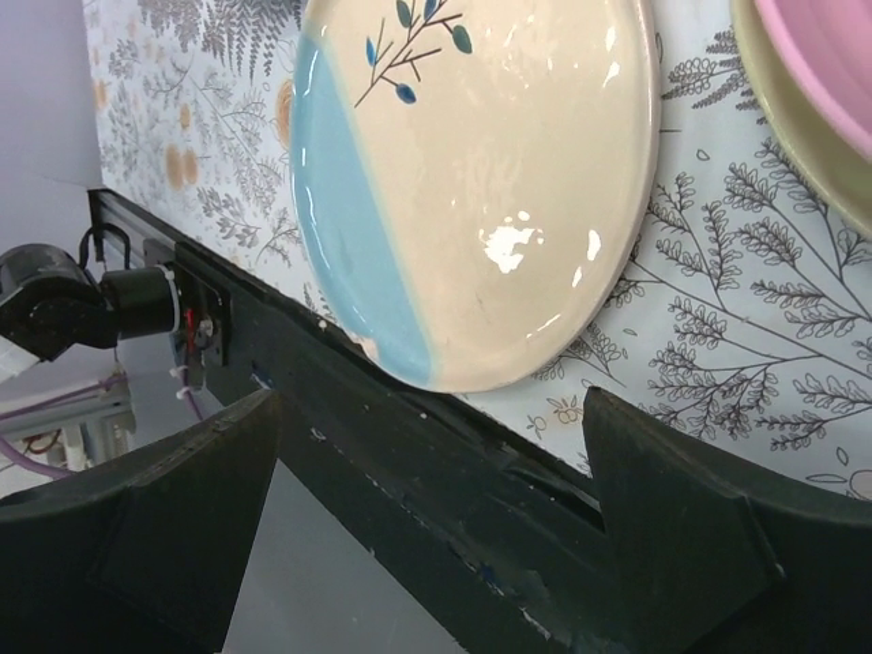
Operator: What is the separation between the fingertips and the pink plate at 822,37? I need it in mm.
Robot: 121
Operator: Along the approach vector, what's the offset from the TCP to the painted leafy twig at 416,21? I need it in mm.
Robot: 157
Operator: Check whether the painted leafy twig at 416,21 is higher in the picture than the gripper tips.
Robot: yes
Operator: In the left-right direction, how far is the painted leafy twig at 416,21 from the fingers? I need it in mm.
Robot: left 8
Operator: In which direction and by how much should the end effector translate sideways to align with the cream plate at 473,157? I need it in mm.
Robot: right 16
